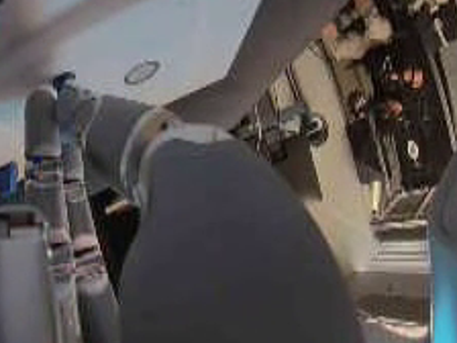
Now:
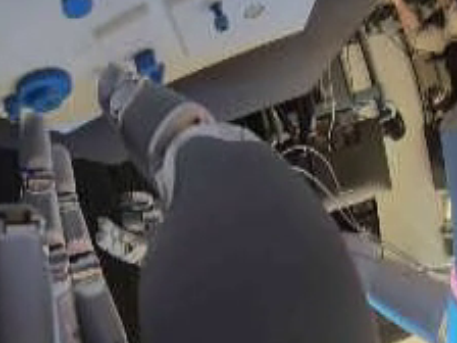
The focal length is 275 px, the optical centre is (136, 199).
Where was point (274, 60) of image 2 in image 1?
[188, 113]
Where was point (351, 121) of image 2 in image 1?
[278, 138]
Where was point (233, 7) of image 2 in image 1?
[101, 74]
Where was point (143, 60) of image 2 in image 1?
out of view
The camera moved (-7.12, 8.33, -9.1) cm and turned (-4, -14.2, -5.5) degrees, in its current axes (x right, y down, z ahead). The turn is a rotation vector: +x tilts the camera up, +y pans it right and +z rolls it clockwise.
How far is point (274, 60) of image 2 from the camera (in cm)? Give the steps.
Match in image 1: (188, 113)
Lens distortion: too large to triangulate
Estimated depth ≈ 39.1 cm
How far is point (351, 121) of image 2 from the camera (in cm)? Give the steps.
Match in image 1: (278, 138)
Lens distortion: too large to triangulate
Estimated depth ≈ 126.9 cm
